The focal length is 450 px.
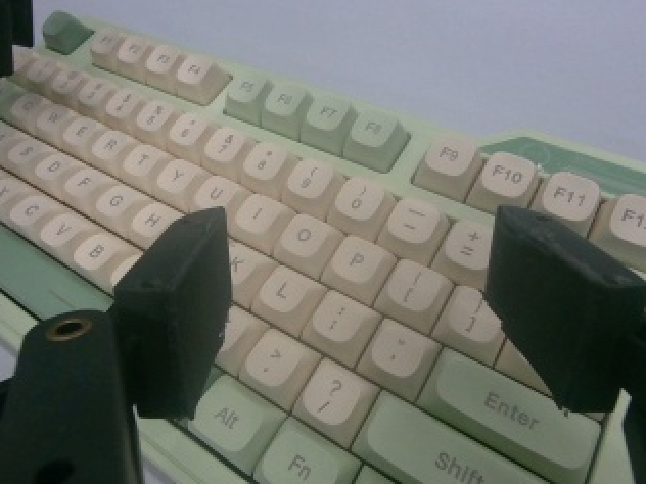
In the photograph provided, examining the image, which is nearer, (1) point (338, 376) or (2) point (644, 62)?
(1) point (338, 376)

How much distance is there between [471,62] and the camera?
0.740ft

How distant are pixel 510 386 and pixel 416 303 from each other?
0.03 m

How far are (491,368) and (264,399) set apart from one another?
6.2 cm

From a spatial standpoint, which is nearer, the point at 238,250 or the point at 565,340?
the point at 565,340

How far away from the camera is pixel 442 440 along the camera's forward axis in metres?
0.11

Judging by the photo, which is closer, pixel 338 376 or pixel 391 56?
pixel 338 376

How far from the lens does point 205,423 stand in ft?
0.38

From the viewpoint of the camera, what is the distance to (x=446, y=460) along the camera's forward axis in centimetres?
10.4

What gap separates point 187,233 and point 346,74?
6.95 inches

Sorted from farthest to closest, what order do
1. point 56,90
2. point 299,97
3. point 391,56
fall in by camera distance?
point 391,56
point 56,90
point 299,97

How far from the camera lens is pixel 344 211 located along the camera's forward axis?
5.57 inches

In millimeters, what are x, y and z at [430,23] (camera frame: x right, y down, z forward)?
(60, -123, 247)

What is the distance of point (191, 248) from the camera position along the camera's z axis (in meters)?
0.08

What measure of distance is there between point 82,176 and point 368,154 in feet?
0.36

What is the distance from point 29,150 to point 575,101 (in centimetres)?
24.0

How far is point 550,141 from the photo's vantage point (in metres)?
0.15

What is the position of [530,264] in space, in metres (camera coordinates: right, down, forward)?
(0.038, 0.004, 0.080)

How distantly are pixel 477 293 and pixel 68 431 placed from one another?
103 mm

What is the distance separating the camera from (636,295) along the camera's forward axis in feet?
0.21

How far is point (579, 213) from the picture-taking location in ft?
0.41

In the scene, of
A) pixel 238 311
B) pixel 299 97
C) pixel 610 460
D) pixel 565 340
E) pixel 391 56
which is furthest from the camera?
pixel 391 56

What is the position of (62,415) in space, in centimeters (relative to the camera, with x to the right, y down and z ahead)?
(-3.0, 2.0, 5.2)
